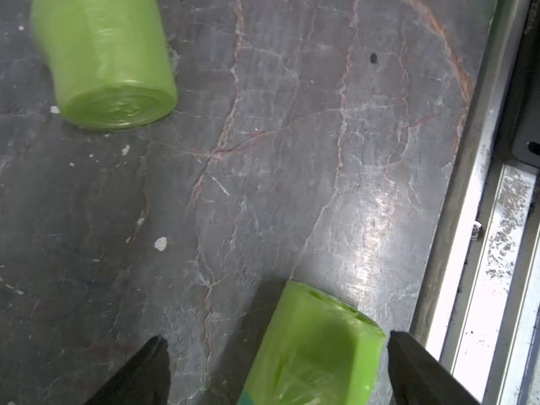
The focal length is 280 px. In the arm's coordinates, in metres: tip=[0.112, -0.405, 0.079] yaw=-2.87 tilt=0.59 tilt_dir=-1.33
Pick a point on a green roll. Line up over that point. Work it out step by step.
Green roll: pixel (96, 9)
Spot straight below the gripper: (278, 323)
Error right in the image: about -0.081 m
Error up in the image: about 0.128 m
Image right, in the arm's axes = (cos(yaw), sin(yaw)) = (cos(-2.87), sin(-2.87)) = (-0.963, -0.268)
Image up, in the arm's axes = (-sin(yaw), cos(yaw)) = (0.268, -0.963)
Move = error right * image right + error up * image up = -0.081 * (-0.963, -0.268) + 0.128 * (0.268, -0.963) = (0.112, -0.102) m
New position = tip + move = (0.112, -0.405) + (0.112, -0.102) = (0.224, -0.507) m
Distance to move = sqrt(0.112^2 + (-0.102)^2) = 0.151 m
Lined up before moving (within 0.02 m)? 0.151 >= 0.02, so no
